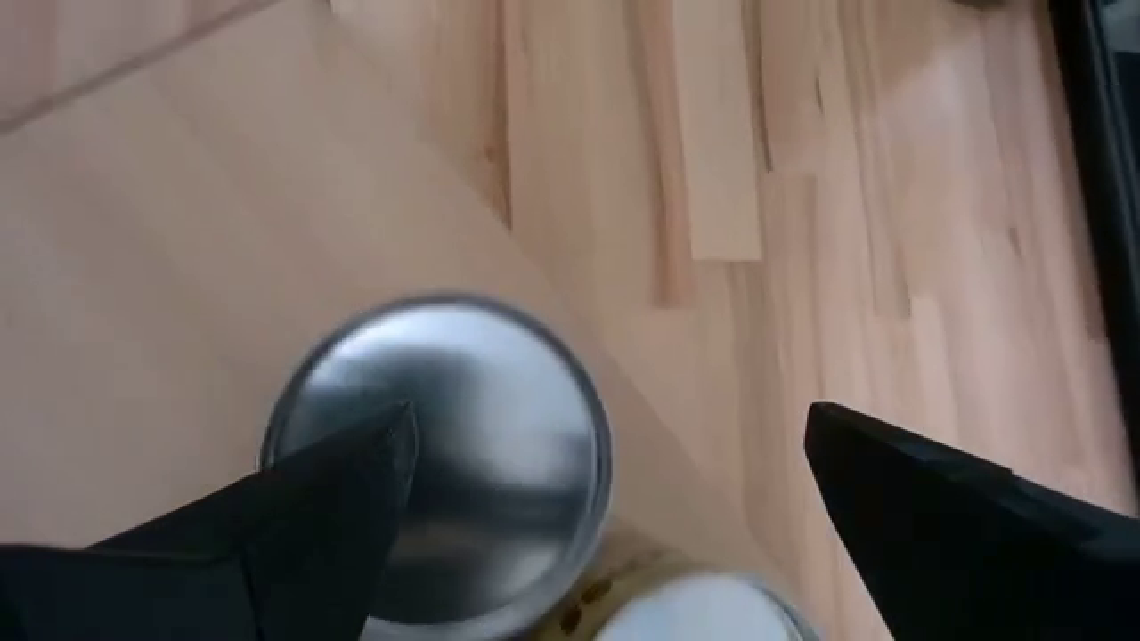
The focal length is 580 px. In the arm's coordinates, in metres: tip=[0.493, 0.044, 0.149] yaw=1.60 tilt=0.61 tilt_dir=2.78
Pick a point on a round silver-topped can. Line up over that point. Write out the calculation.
Round silver-topped can: at (437, 453)
Spot straight below the gripper: (595, 422)
Gap right in the image ≈ -0.033 m
Gap up in the image ≈ -0.006 m
Image right, in the arm's axes = (cos(yaw), sin(yaw)) = (cos(1.60), sin(1.60)) = (-0.029, 1.000)
Image up, in the arm's axes = (-sin(yaw), cos(yaw)) = (-1.000, -0.029)
Move = gap right × image right + gap up × image up = -0.033 × (-0.029, 1.000) + (-0.006) × (-1.000, -0.029) = (0.007, -0.033) m
Target = tip + move = (0.493, 0.044) + (0.007, -0.033) = (0.500, 0.011) m
Distance to move = √(0.007² + (-0.033)²) = 0.034 m
Already lined up (within 0.02 m)? 0.034 ≥ 0.02, so no
